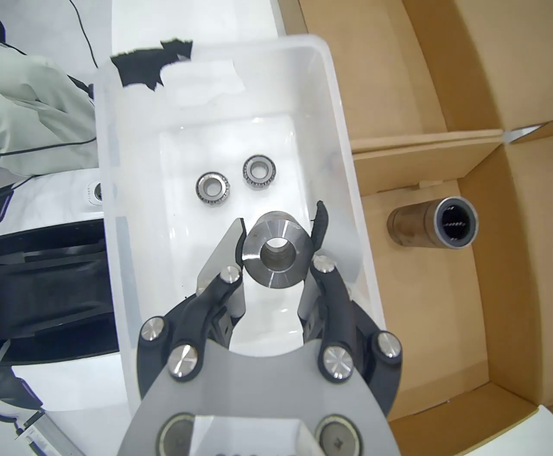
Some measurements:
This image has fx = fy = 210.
Q1. Which lateral direction should the short metal cylinder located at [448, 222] be displaced in so that it is horizontally centred in the frame, the camera remaining stationary?
A1. left

Q2. Horizontal centring check: should the brown cardboard box located at [433, 80] move left or right, with the camera held still?
A2. left

Q3. vertically in the picture, does the short metal cylinder go down or up to reach the brown cardboard box located at [433, 80]?
A3. up

Q4. Does the short metal cylinder measure less than 30 mm in width?
A4. No.

